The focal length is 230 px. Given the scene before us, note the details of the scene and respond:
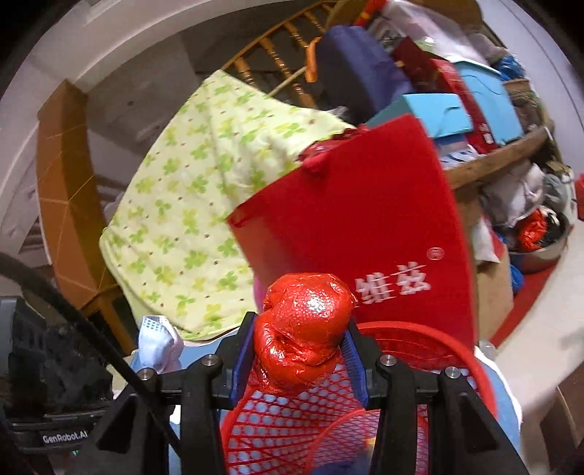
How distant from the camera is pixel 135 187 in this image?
41.25 inches

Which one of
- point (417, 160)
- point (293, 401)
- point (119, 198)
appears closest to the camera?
point (417, 160)

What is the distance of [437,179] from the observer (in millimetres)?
165

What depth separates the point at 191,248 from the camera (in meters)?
1.078

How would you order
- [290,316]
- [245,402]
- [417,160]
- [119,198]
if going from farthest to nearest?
1. [119,198]
2. [245,402]
3. [417,160]
4. [290,316]

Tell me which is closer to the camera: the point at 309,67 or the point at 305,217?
the point at 305,217

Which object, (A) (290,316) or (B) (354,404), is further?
(B) (354,404)

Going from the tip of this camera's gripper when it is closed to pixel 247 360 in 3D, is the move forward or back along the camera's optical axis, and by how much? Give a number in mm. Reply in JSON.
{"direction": "back", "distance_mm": 40}

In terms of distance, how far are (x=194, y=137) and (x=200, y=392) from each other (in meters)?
1.350

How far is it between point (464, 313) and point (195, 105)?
60.74 inches

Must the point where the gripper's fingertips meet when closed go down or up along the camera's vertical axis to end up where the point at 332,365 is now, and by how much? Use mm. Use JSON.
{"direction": "down", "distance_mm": 19}

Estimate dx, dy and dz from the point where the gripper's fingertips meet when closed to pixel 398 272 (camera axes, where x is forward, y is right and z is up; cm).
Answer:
(8.7, 10.5, 2.1)

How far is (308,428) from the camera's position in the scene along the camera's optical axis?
0.230 m

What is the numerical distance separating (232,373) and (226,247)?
1073mm

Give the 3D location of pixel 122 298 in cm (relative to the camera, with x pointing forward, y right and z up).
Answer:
(103.2, -104.8, -25.1)

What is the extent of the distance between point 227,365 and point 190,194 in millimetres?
1190

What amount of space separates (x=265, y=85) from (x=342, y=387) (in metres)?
4.521

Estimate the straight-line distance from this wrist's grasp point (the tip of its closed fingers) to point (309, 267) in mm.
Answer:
134

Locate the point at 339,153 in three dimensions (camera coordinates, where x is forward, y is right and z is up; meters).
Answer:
(0.187, 0.040, 0.095)

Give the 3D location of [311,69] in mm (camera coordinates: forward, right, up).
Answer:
(493, 44, 557)

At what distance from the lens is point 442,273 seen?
19.6 centimetres

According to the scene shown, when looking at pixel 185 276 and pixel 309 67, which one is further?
pixel 185 276

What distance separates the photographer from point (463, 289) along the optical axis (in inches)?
7.58

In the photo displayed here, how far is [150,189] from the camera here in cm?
105.2

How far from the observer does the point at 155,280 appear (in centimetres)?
102.6

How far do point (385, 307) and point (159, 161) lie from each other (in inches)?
53.60

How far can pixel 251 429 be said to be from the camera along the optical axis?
18.4 centimetres
